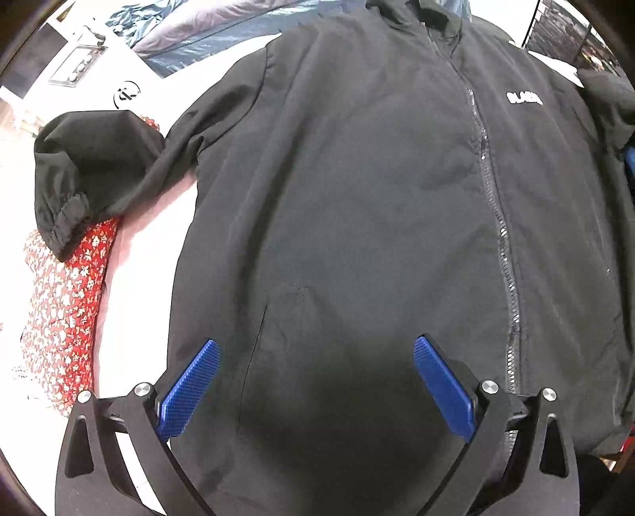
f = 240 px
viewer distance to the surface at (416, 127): 20 cm
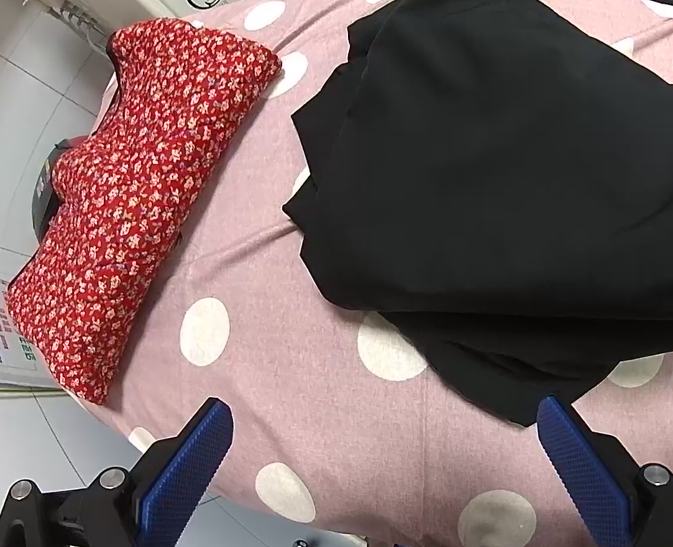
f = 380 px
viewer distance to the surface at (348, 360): 33 cm
